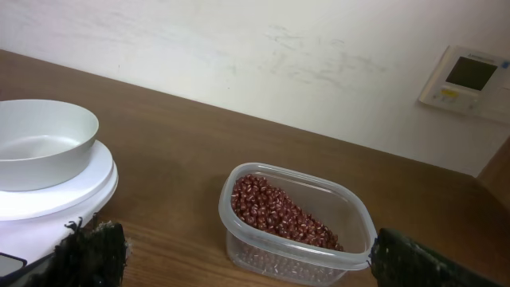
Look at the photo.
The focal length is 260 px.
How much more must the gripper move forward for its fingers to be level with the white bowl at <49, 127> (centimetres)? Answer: 21.3
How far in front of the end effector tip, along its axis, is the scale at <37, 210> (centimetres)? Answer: 11.4
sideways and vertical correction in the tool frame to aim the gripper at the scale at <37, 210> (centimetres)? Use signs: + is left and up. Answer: (19.8, -8.3)
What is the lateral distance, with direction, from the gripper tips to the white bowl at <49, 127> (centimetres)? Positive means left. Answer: 24.6
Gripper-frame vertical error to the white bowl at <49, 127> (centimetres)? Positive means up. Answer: -4.0
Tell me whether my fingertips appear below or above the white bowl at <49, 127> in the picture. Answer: below
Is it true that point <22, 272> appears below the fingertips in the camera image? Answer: yes
